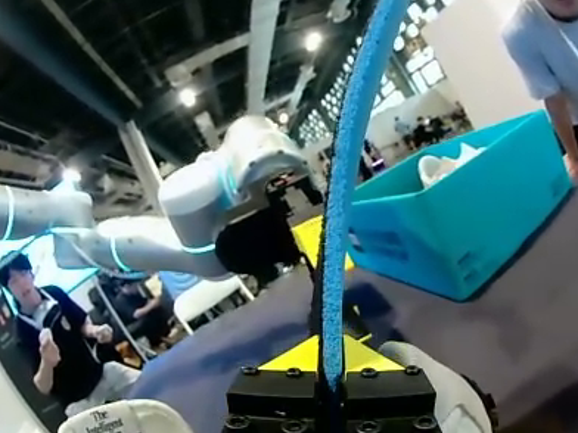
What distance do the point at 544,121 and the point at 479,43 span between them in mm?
5309

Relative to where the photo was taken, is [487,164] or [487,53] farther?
[487,53]

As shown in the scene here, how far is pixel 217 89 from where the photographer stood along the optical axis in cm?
636.5

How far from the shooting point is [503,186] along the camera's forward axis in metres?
0.309

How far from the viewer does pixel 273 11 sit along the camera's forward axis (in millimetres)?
4577

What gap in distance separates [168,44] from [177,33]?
28.1 centimetres

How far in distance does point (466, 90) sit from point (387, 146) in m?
2.106

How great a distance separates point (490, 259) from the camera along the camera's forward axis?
30.4 cm

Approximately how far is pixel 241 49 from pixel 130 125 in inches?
105.99

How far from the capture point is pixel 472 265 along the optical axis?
30.0 cm

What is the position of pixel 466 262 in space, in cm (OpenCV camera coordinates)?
(19.4, 5.1, 29.9)

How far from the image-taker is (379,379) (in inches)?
3.04

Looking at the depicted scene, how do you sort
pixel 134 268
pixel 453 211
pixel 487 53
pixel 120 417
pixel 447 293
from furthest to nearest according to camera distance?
pixel 487 53, pixel 134 268, pixel 447 293, pixel 453 211, pixel 120 417

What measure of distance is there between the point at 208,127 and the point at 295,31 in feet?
10.300

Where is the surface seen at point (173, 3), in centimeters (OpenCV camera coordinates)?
(-190.0, -322.4, 370.9)

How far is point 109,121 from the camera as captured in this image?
5.076m

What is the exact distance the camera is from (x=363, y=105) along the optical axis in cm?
7.0

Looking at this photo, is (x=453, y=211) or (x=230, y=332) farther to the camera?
(x=230, y=332)

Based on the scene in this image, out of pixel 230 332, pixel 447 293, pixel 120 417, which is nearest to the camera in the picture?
pixel 120 417

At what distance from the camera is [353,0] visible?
208.40 inches

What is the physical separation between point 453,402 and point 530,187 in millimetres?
347

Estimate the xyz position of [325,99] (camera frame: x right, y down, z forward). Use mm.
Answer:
(842, -2938, 7355)

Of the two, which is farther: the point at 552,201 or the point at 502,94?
the point at 502,94
